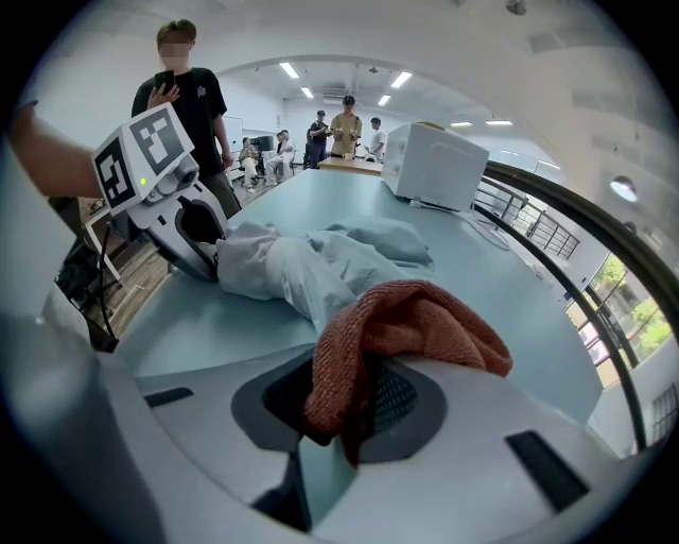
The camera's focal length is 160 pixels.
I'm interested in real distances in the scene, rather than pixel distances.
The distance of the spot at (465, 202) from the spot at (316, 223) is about 540 millimeters.
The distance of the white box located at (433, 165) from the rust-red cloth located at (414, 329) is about 542 millimeters.
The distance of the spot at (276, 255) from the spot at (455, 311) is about 139 millimeters.
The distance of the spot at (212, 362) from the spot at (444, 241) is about 431 millimeters.
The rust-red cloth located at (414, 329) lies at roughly 94 millimeters from the camera.
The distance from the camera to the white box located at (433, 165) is 419 millimeters.
